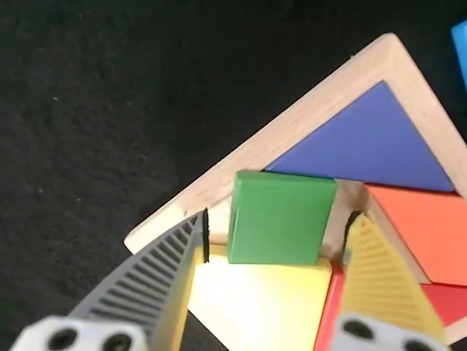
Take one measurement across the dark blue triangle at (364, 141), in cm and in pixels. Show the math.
Actual size: about 3.2 cm
Edge pixels: (360, 180), (370, 88)
Size in pixels = sqrt((370 - 360)^2 + (180 - 88)^2) = 93 px
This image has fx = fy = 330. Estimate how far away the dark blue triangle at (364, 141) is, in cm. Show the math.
Distance = focal length * actual size / size in pixels = 330 * 3.2 / 93 = 11.4 cm
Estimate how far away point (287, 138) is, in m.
0.12
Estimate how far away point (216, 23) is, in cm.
10.8
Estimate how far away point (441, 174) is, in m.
0.12
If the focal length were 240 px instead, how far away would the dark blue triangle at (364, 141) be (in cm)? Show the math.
Distance = focal length * actual size / size in pixels = 240 * 3.2 / 93 = 8.3 cm
